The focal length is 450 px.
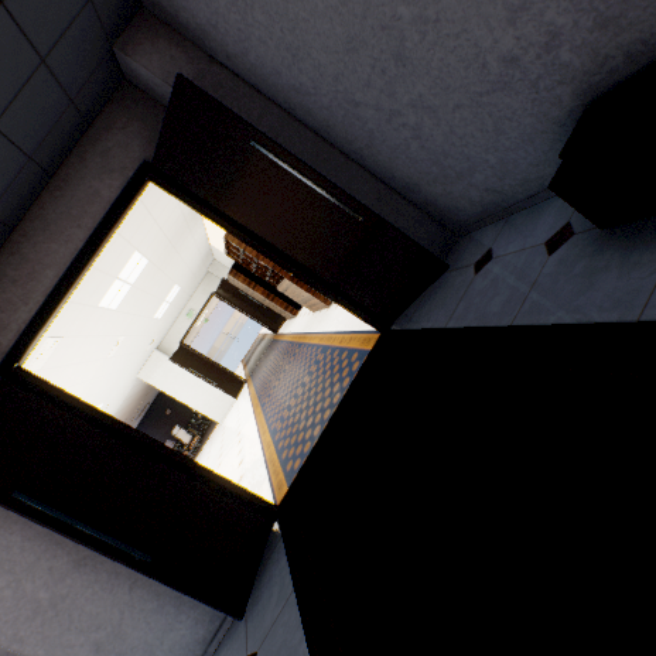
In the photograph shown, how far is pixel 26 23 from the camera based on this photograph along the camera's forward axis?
253 centimetres

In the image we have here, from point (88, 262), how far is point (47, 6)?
5.80 feet

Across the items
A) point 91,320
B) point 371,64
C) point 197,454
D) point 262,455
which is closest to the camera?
point 371,64

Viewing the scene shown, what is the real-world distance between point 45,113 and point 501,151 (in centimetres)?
299

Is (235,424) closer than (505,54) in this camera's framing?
No

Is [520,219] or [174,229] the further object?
[174,229]

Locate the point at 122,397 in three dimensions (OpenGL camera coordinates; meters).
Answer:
(-6.33, -2.16, -14.01)

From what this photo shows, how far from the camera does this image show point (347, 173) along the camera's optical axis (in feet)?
12.1

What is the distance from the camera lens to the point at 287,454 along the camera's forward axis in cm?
481

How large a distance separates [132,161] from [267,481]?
340 cm

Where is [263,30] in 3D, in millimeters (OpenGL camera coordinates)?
(-403, 1869, -2875)

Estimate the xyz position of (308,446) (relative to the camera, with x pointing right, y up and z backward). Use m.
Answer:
(-0.18, -1.12, -4.28)

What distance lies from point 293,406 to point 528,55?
187 inches

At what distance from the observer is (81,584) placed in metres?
3.26

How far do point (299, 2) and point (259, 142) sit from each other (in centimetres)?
104

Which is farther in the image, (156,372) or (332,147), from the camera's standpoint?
(156,372)

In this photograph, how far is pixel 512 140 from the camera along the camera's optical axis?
2.51 meters

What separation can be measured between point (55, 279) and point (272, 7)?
2544mm

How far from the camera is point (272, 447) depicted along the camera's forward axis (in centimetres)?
570

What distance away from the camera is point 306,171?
11.2ft

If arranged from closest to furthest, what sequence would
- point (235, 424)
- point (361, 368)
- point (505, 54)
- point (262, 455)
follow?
point (505, 54) → point (361, 368) → point (262, 455) → point (235, 424)

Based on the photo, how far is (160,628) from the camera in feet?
11.0

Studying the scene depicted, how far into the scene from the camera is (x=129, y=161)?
12.3 ft
